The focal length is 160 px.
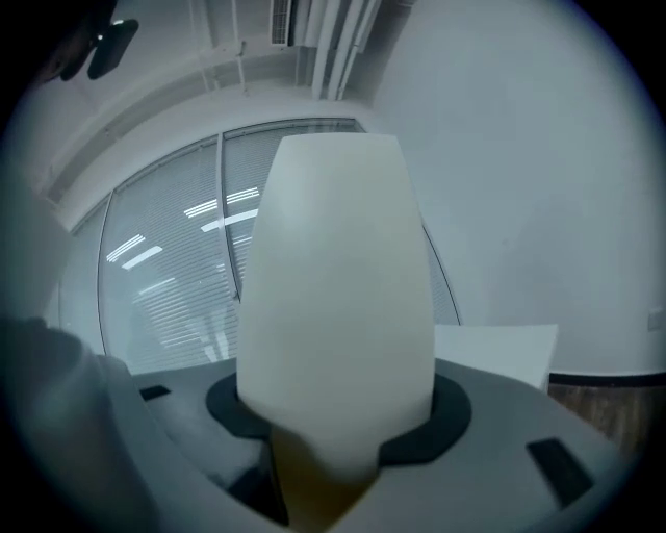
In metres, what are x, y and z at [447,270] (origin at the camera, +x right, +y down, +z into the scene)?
(0.688, 0.013, 0.841)

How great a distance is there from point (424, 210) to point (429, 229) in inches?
4.87

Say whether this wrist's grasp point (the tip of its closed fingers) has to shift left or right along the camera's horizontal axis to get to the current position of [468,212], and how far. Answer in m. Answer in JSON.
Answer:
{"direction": "right", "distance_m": 0.700}

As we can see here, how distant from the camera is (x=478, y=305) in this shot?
697 millimetres

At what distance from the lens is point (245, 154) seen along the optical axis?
0.820 meters

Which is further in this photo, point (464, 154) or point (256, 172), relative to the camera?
point (256, 172)

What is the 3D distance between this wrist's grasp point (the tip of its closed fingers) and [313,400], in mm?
55

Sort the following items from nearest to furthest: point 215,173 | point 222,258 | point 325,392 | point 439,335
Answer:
point 325,392, point 439,335, point 222,258, point 215,173

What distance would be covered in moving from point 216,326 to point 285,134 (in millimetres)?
1286

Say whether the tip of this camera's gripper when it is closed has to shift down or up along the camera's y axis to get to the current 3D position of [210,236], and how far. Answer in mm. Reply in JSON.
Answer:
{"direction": "up", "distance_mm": 206}

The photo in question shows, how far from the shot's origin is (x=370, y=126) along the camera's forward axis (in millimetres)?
1004

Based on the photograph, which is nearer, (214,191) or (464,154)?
(464,154)

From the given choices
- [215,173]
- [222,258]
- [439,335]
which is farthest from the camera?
[215,173]

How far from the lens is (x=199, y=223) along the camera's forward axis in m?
0.652

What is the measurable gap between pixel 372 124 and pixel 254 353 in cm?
154.0

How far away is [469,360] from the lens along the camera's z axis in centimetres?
30.2

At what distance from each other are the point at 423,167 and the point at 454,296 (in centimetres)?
80.8

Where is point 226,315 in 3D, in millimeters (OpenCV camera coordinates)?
(-468, 207, 586)

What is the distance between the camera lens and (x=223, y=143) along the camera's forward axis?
81.4 centimetres

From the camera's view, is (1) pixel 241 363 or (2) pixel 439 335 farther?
(2) pixel 439 335

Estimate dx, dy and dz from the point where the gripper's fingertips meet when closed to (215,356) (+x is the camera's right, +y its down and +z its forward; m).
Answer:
(-0.508, 0.331, 0.427)

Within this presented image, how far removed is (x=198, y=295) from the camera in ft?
1.895

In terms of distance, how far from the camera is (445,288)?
83.5cm

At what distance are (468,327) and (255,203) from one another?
3.654ft

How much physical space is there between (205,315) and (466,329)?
1.060 m

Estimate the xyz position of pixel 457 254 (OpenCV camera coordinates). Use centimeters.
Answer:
(69.9, -7.7, 76.8)

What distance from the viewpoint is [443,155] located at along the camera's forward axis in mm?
649
